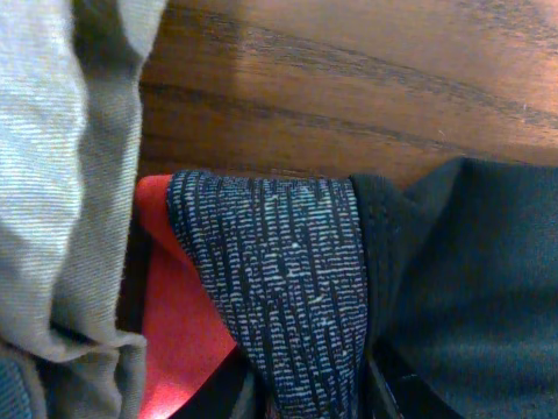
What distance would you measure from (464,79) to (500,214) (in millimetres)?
35

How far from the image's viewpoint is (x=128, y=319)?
0.326 ft

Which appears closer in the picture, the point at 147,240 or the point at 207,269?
the point at 207,269

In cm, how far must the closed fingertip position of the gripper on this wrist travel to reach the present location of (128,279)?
4.9

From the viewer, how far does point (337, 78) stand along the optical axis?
9.2cm

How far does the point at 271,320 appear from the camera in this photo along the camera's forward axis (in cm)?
7.0

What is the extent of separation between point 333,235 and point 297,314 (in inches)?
0.63

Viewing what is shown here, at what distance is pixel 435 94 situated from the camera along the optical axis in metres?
0.090

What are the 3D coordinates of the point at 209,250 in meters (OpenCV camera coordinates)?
(-0.013, 0.008, 0.073)

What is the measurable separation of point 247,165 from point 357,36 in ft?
0.138

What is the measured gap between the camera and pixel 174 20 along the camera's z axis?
0.313ft

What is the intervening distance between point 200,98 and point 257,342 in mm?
61

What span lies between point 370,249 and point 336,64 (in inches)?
1.90

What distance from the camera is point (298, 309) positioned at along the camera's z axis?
70 mm

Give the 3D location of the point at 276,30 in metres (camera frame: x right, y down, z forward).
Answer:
(-0.001, -0.044, 0.093)

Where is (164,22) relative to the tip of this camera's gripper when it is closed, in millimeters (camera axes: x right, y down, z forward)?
(-36, -80, 1)

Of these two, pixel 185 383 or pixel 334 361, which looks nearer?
pixel 334 361

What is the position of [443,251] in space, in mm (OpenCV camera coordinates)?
(40, 10, 89)

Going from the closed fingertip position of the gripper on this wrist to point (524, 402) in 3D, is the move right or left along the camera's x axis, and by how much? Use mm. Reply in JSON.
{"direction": "right", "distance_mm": 55}

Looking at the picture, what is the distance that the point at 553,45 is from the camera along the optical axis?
86 mm

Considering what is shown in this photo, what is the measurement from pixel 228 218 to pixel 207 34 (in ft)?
0.167

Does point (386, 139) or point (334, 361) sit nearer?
point (334, 361)

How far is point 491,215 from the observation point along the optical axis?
0.292ft

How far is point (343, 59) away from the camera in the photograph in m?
0.092
